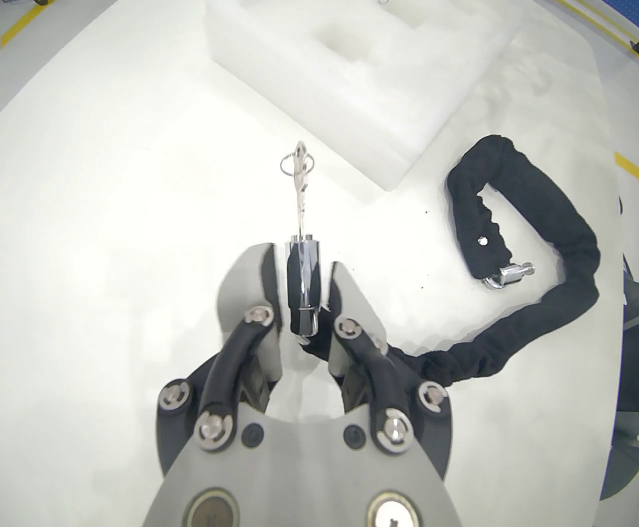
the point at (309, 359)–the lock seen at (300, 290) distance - 6 cm
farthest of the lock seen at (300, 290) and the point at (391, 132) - the point at (391, 132)
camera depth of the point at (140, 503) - 12 cm
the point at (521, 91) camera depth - 26 cm
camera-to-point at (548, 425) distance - 17 cm
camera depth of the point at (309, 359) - 15 cm
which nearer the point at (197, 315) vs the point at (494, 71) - the point at (197, 315)
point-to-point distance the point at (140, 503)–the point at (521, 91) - 51 cm
